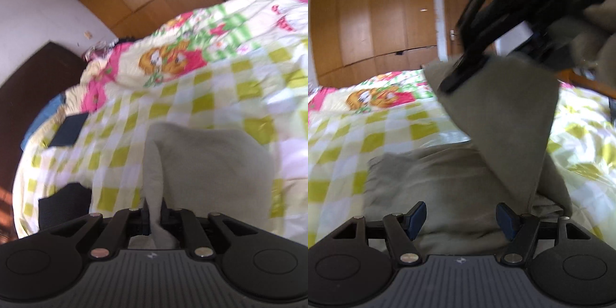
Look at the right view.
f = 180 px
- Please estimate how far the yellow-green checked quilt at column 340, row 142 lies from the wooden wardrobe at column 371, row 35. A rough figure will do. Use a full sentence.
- A straight line from the yellow-green checked quilt at column 340, row 142 to the wooden wardrobe at column 371, row 35 would be 80 in long.
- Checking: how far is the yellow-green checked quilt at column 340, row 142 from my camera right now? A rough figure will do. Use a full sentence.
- The distance between the lens and the yellow-green checked quilt at column 340, row 142 is 13 in.
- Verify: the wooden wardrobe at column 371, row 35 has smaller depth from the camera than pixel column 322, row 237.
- No
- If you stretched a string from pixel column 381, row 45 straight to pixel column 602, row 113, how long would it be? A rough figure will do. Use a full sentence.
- The distance from pixel column 381, row 45 to pixel column 602, row 113 is 89 in.
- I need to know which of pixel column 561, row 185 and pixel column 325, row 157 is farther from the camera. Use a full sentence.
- Of pixel column 561, row 185 and pixel column 325, row 157, the one sitting further away is pixel column 325, row 157.
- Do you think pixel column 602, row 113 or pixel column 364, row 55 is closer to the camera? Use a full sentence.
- Of pixel column 602, row 113 and pixel column 364, row 55, the camera is closer to pixel column 602, row 113.
